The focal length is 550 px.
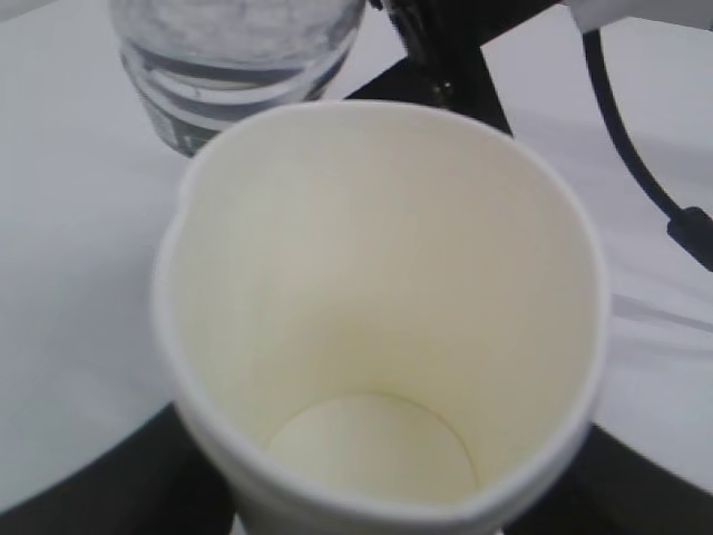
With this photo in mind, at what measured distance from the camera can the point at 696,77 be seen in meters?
0.442

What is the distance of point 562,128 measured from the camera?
36.4cm

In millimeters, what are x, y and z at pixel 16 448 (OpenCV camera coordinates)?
(-106, 62, 172)

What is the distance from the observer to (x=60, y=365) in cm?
19.7

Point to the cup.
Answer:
[378,322]

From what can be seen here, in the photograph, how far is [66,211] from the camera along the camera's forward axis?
10.36 inches

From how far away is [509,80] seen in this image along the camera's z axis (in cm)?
41.9

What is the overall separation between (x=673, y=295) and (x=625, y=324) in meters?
0.034

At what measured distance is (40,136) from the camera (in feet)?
1.028

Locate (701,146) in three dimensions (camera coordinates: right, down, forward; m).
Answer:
(0.220, -0.066, 0.353)

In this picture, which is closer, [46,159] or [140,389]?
[140,389]

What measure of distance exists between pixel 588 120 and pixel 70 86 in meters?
0.346

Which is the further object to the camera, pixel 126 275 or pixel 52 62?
pixel 52 62

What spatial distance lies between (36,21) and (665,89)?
500 millimetres

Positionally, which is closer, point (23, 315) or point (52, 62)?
point (23, 315)

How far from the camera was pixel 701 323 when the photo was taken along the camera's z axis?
0.772 feet

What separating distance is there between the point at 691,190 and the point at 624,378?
15.9 centimetres

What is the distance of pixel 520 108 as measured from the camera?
383mm
